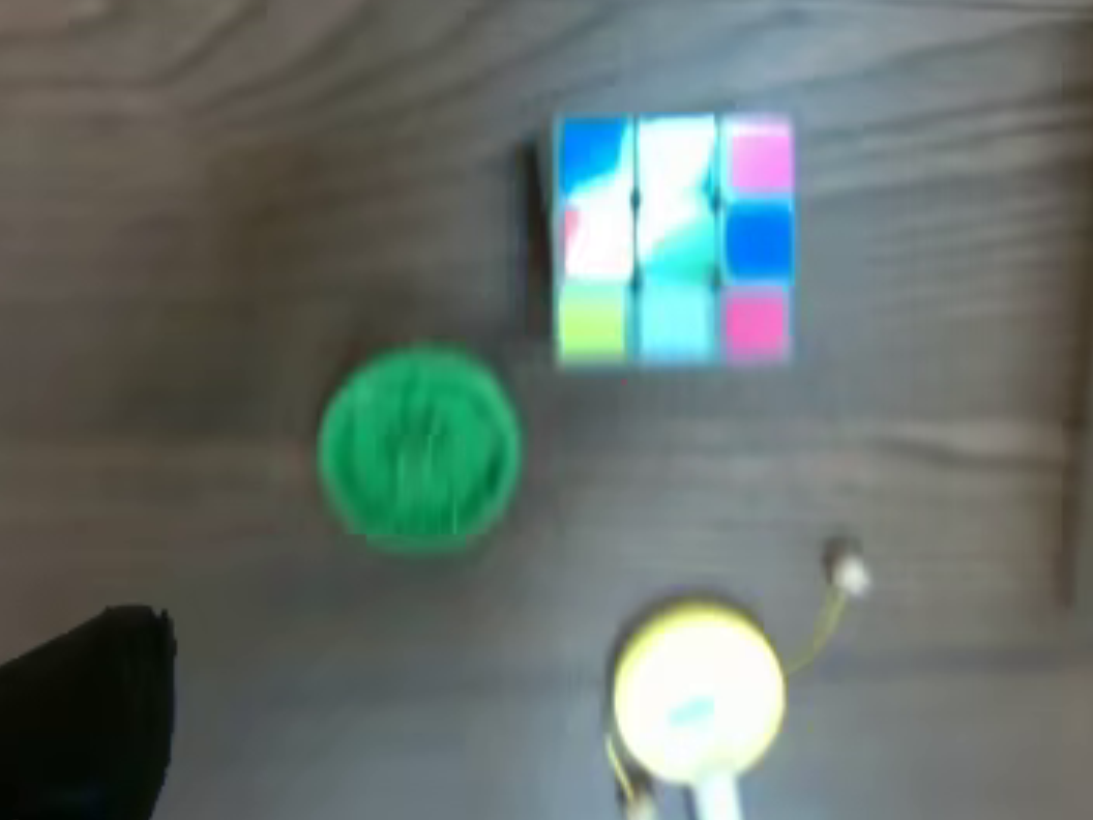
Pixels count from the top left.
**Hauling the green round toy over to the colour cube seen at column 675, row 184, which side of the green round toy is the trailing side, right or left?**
left

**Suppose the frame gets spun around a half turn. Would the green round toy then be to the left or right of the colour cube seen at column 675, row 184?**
right

